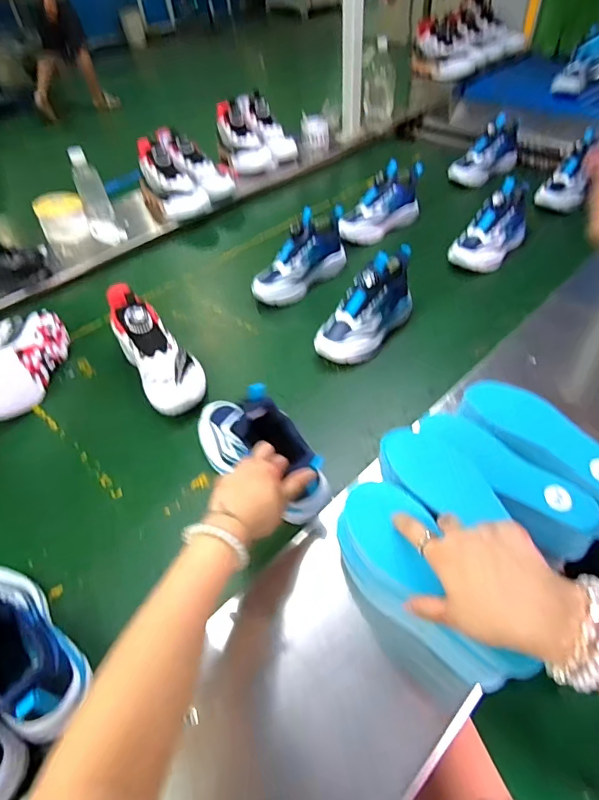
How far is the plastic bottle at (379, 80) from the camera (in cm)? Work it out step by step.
Edge pixels: (379, 35), (379, 123)
Actual size across the view ≈ 27.8 cm
Size in the image = 123 - 35 = 88 px
Focal length ≈ 460 px
Distance from the camera = focal length * actual size / size in the image = 460 * 27.8 / 88 = 145.3 cm
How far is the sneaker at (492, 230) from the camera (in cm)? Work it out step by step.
Edge pixels: (527, 184), (462, 269)
Actual size across the view ≈ 22.0 cm
Size in the image = sqrt((527 - 462)^2 + (269 - 184)^2) = 107 px
Distance from the camera = focal length * actual size / size in the image = 460 * 22.0 / 107 = 94.6 cm
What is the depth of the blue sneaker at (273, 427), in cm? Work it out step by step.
Edge pixels: (214, 401), (307, 523)
Actual size across the view ≈ 19.7 cm
Size in the image = sqrt((307 - 214)^2 + (523 - 401)^2) = 153 px
Distance from the camera = focal length * actual size / size in the image = 460 * 19.7 / 153 = 59.2 cm
